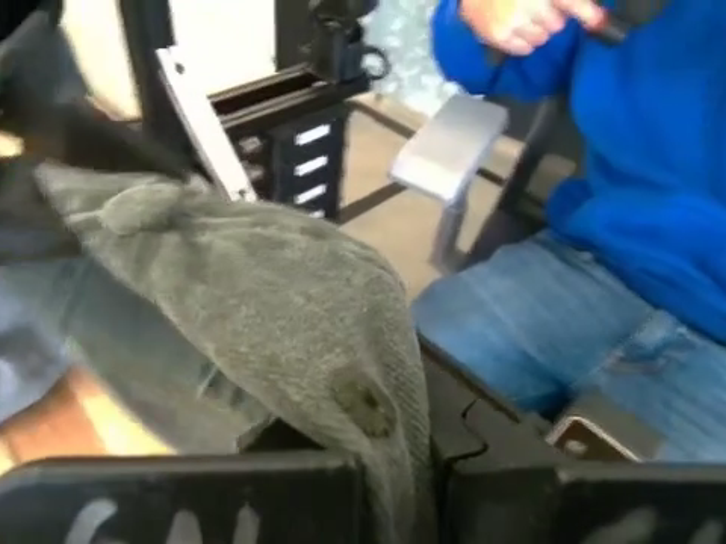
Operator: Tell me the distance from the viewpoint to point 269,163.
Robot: Depth: 23.4in.
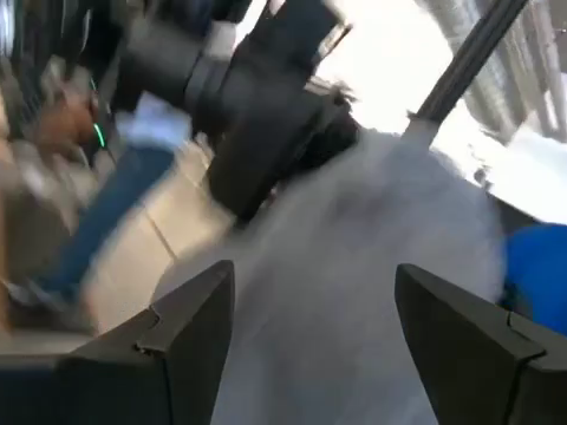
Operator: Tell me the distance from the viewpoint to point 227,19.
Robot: Depth: 9.8in.
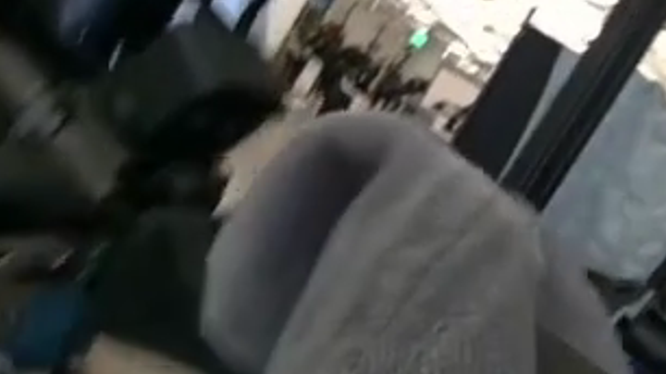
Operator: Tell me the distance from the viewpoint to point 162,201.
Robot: Depth: 10.8in.
